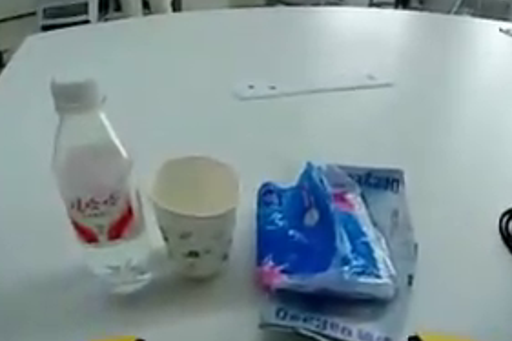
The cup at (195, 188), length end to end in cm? around 9.4 cm
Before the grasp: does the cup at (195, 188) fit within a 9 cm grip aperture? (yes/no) Yes
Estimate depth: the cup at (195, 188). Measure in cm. Roughly 29.5 cm from the viewpoint.
